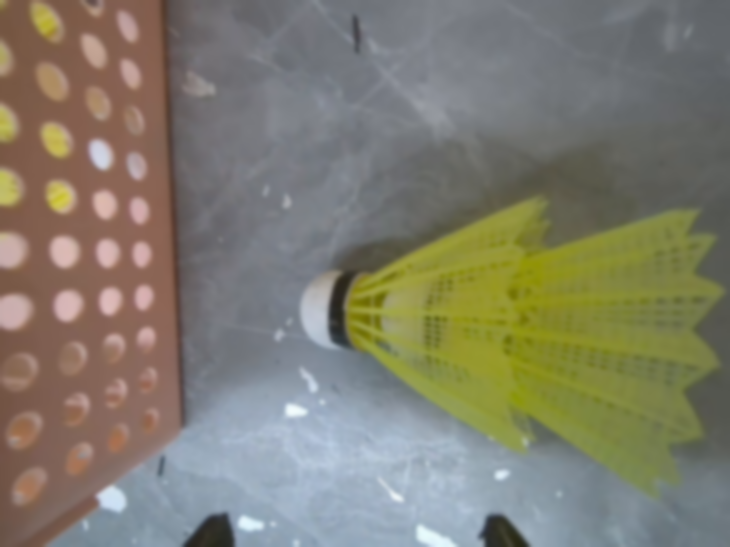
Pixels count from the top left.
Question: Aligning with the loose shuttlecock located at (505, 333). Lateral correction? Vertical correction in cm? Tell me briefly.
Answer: Approximately 4.0cm to the right and 3.7cm up.

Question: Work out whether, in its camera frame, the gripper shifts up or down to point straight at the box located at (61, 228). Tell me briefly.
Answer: In the picture, up.

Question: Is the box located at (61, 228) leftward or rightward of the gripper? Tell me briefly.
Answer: Left, judging by the image.

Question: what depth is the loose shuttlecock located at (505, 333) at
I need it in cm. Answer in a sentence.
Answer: The loose shuttlecock located at (505, 333) sits about 10.3cm away.

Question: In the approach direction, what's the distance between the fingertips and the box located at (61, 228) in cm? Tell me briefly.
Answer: 5.2cm from the fingertips.

